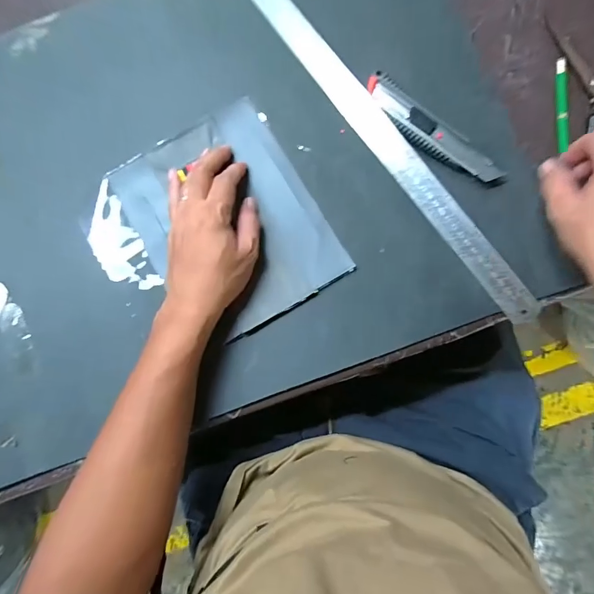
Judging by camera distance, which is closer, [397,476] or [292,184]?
[397,476]

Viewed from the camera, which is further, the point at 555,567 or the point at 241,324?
the point at 555,567

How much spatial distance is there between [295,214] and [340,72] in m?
0.156

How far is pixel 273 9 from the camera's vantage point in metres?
0.427

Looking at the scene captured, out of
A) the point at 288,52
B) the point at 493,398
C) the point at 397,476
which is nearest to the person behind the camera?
the point at 397,476

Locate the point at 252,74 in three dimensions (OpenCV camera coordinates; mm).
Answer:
(-49, -244, 433)

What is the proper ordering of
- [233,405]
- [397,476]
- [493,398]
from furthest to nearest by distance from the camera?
[493,398], [233,405], [397,476]

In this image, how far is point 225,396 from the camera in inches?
15.29

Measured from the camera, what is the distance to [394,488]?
1.091 ft

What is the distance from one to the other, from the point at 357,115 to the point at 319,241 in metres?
0.141

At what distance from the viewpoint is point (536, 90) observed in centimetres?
41.1

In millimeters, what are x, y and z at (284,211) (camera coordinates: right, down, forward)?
(-13, -87, 401)

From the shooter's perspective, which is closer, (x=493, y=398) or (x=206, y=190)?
(x=206, y=190)

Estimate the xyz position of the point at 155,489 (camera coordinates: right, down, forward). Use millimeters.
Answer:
(-116, 157, 320)

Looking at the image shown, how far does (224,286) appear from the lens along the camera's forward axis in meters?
0.357

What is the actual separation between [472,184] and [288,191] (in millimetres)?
189

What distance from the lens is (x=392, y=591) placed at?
24.9cm

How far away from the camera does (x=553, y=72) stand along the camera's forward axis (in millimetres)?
413

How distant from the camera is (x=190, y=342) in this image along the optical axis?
0.340 meters

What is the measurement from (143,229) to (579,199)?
1.293 feet

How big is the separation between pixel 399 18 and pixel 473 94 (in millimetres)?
114

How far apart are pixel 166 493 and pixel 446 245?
345 mm

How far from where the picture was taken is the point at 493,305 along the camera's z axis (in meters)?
0.386
